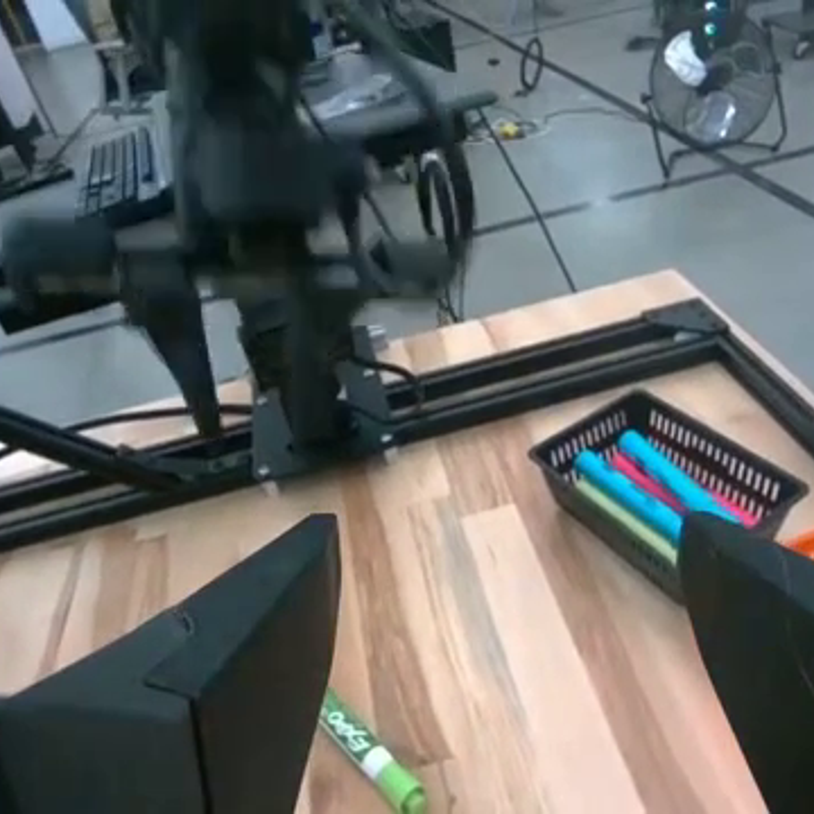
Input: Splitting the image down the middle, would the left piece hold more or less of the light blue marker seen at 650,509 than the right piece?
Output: Less.
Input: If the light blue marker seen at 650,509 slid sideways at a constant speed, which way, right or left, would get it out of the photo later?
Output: Left.
